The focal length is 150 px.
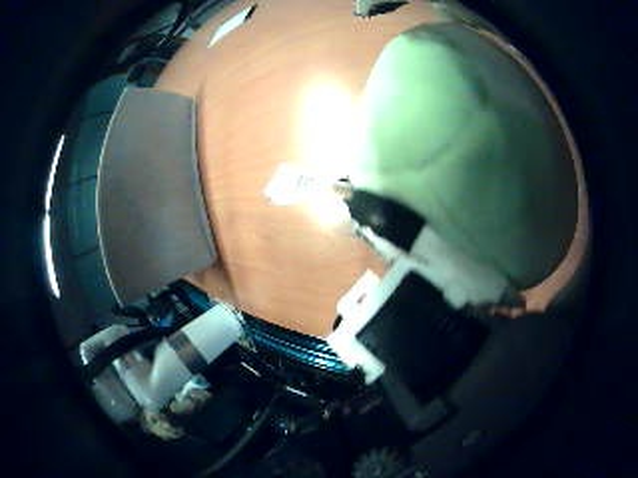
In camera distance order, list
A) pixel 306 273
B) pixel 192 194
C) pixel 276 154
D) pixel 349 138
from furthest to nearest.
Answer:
1. pixel 192 194
2. pixel 306 273
3. pixel 276 154
4. pixel 349 138

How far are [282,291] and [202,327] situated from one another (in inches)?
9.25

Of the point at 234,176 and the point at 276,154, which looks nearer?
the point at 276,154

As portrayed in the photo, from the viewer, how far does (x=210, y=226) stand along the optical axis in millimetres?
205

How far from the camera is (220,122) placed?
15.3 cm

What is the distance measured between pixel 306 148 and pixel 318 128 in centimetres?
2.1

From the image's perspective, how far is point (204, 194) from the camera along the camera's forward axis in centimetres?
19.5

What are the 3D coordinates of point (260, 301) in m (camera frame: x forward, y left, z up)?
(0.201, 0.080, -0.099)

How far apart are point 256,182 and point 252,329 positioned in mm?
333

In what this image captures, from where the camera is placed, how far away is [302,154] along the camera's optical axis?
5.01 inches

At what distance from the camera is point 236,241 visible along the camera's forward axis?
18.7 cm

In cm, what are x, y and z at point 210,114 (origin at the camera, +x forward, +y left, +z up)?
(15.7, 16.0, 18.5)

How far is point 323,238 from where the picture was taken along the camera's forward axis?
0.14 metres

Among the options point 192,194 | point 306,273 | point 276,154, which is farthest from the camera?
point 192,194

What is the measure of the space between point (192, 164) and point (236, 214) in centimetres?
12.7

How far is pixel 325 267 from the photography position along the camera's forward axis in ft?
0.48

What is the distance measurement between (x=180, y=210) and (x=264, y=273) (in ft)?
0.49

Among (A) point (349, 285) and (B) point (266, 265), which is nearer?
(A) point (349, 285)

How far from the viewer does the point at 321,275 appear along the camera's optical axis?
15.1 cm

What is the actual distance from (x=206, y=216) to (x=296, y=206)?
16.1 centimetres

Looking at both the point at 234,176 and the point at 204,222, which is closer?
the point at 234,176

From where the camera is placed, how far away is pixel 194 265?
173 mm

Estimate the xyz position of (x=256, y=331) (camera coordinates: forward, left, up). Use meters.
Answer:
(0.298, 0.137, -0.229)
